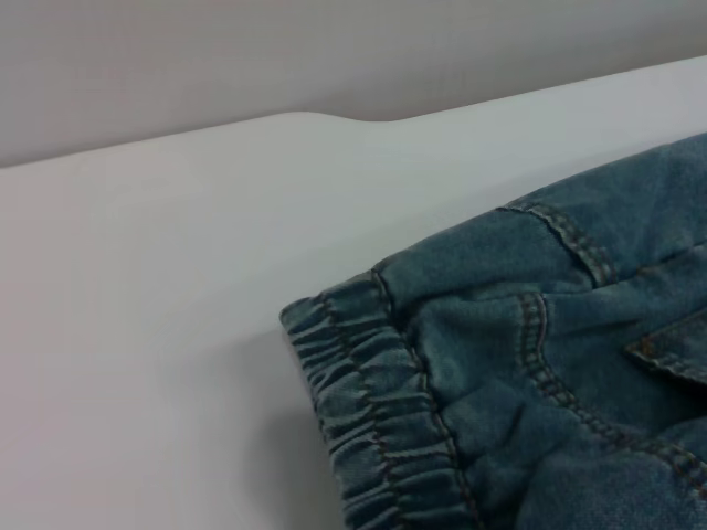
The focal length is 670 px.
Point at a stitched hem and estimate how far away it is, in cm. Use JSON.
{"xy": [401, 479], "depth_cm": 23.4}
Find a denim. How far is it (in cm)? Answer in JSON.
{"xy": [506, 378], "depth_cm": 26.0}
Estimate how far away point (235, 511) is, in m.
0.239
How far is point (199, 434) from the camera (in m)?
0.256
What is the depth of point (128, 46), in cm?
31.2
